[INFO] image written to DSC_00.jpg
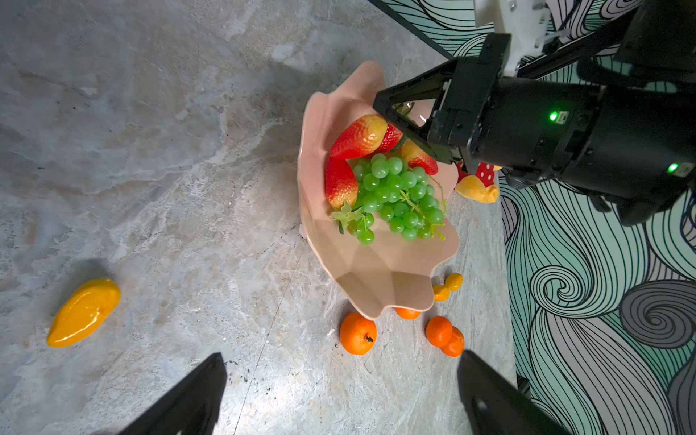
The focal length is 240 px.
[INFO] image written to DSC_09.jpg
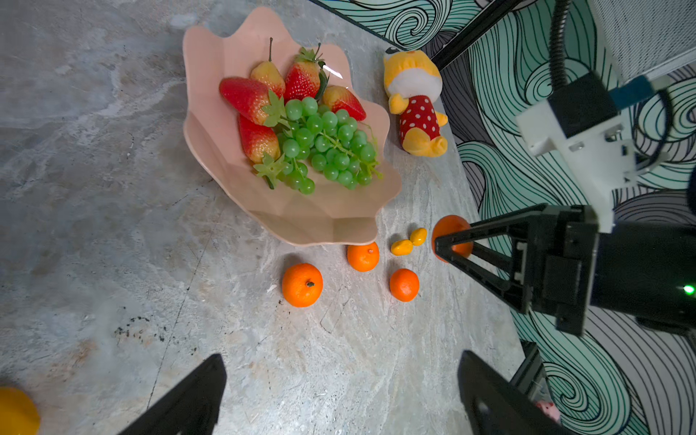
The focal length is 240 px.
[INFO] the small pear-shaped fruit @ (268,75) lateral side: left
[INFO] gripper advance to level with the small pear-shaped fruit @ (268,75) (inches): 9.3
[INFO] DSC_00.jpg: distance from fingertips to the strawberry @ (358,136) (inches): 7.8
